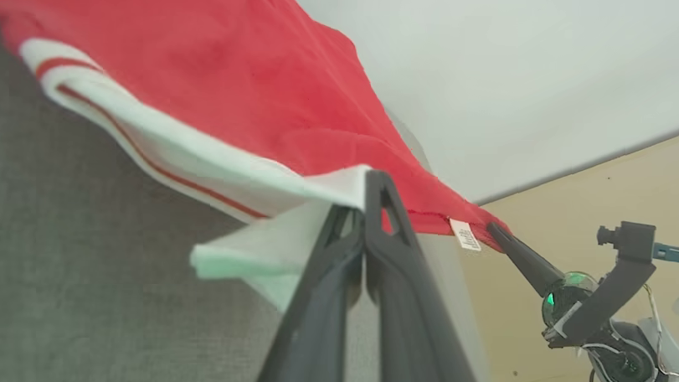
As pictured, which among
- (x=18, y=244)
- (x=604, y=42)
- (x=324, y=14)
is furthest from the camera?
(x=604, y=42)

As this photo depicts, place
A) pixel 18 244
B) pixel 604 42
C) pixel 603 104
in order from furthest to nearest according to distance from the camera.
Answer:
pixel 603 104
pixel 604 42
pixel 18 244

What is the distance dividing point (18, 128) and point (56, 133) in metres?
0.014

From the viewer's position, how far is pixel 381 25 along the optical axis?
0.644 m

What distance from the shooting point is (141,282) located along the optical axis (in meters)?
0.184

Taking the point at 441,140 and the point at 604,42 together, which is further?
the point at 441,140

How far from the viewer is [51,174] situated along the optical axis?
0.531 feet

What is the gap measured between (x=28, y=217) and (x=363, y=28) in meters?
0.586

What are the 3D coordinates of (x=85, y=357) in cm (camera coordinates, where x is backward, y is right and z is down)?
(-15.5, -9.5, 6.3)

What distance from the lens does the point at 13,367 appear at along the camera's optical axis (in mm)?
135

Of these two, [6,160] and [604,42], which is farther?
[604,42]

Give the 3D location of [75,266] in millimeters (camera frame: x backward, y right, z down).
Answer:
(-161, -102, 29)

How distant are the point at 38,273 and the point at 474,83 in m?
0.794

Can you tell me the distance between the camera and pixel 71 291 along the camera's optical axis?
0.157 metres

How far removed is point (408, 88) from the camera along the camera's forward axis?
780 mm

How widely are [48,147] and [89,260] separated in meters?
0.048

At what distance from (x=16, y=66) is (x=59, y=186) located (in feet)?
0.170

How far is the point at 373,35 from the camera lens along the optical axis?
659mm

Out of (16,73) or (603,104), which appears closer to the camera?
(16,73)

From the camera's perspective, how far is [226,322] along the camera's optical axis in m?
0.220

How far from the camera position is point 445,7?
2.080 ft

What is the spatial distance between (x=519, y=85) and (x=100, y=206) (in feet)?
2.756

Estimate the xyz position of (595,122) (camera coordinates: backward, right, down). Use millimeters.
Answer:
(-1001, 666, -177)
